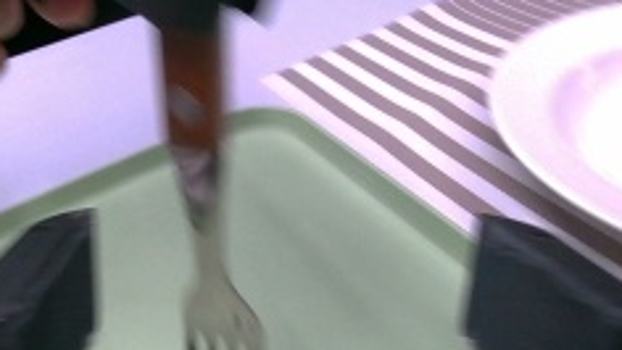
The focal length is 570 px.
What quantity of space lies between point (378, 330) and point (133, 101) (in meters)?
0.23

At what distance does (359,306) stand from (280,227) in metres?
0.06

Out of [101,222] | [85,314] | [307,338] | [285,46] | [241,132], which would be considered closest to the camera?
[85,314]

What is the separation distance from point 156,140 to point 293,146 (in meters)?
0.08

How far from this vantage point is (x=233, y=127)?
33.0 cm

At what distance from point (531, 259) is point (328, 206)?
0.637 feet

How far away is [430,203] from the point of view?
28.0cm

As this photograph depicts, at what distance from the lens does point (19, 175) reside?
31.9 cm

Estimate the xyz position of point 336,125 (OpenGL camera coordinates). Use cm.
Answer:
(1.3, 2.8, -33.5)

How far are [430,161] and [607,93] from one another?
3.76 inches

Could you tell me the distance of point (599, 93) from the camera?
0.32 metres

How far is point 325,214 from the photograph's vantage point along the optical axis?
0.900 ft

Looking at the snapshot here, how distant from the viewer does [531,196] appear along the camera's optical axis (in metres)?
0.28

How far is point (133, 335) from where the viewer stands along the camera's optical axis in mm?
226

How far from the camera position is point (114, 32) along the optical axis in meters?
0.45

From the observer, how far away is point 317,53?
15.87 inches

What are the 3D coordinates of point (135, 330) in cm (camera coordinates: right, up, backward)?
(-7.3, -6.5, -22.7)

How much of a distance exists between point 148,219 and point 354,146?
117 millimetres

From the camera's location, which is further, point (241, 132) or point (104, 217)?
point (241, 132)

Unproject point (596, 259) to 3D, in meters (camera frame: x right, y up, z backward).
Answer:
(0.114, -0.035, -0.249)

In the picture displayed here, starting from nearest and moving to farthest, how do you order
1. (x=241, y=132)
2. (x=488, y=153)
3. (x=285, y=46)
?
(x=488, y=153) → (x=241, y=132) → (x=285, y=46)

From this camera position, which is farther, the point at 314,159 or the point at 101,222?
the point at 314,159

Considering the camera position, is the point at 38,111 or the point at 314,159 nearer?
the point at 314,159
